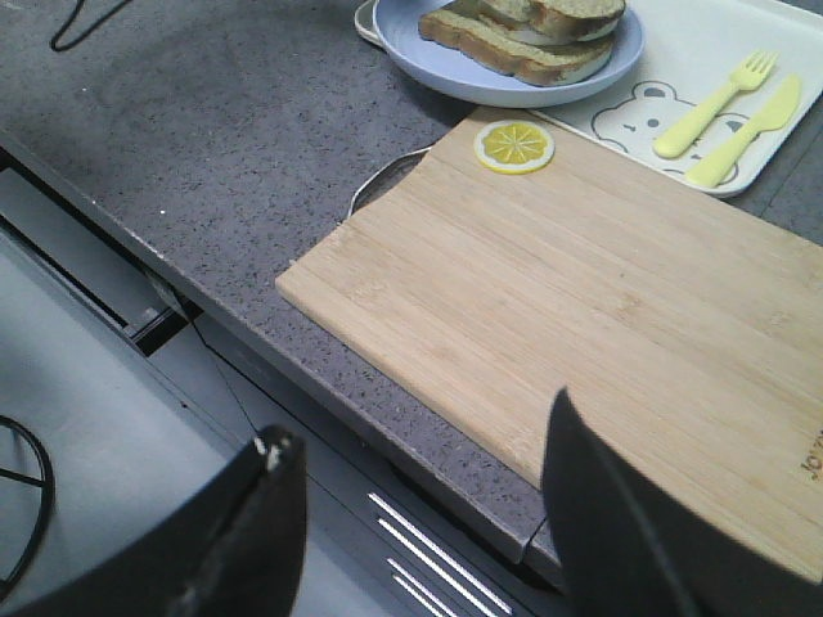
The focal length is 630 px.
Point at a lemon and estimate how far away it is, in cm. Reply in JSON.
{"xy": [512, 147], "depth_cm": 46.7}
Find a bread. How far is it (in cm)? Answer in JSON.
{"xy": [561, 22], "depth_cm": 47.7}
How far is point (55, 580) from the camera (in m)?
1.089
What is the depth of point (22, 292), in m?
1.459
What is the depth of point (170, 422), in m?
1.250
